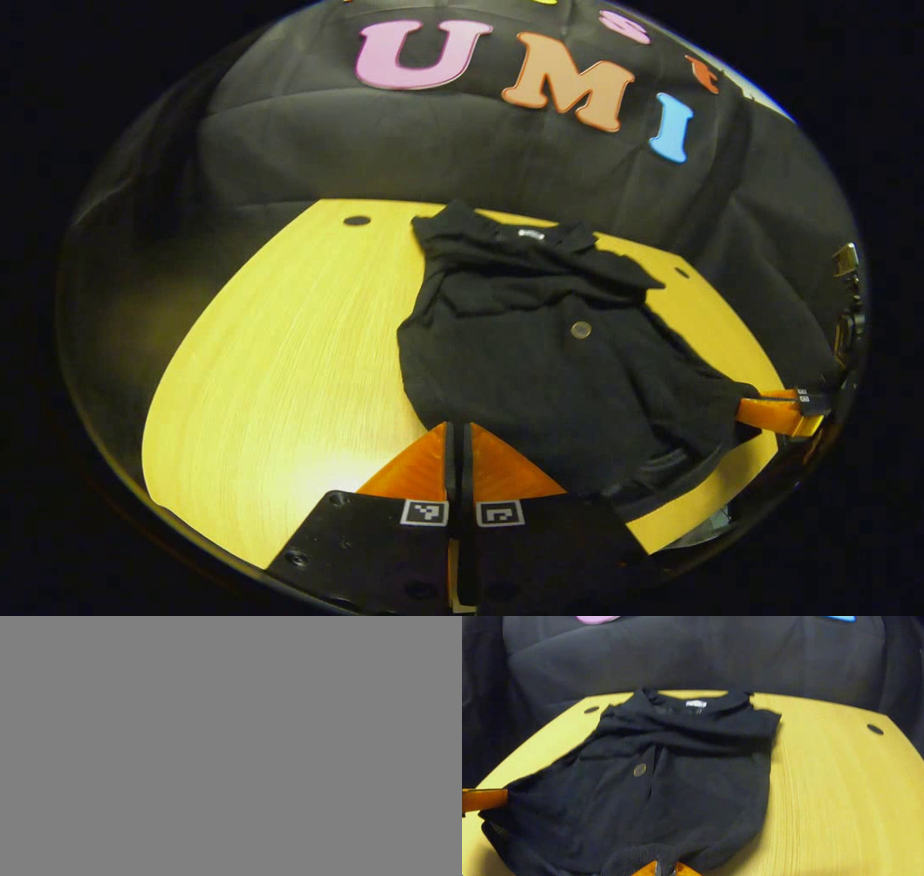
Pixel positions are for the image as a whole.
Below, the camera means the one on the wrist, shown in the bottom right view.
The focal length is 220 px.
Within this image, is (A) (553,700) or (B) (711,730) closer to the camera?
(B) (711,730)

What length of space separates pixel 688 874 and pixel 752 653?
718 mm

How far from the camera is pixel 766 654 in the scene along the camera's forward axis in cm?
63.7

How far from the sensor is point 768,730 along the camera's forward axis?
16.48 inches

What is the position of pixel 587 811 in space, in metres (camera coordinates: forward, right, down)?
(0.260, -0.142, 0.097)

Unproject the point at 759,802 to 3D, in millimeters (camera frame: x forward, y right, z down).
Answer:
(272, 89, 78)

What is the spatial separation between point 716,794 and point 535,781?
303 millimetres

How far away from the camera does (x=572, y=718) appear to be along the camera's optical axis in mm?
625

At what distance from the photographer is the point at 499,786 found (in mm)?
331

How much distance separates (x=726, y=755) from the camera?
37.1 centimetres

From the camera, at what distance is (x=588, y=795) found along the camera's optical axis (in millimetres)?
291

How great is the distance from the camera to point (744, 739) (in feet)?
1.24

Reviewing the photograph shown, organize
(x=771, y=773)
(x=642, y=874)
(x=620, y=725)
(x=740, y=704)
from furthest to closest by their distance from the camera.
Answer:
(x=740, y=704)
(x=620, y=725)
(x=771, y=773)
(x=642, y=874)

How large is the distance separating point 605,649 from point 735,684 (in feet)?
1.59

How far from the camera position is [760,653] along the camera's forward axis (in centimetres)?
64.1

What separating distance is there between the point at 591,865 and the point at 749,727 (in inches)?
14.57

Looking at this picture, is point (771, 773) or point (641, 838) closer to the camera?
point (641, 838)
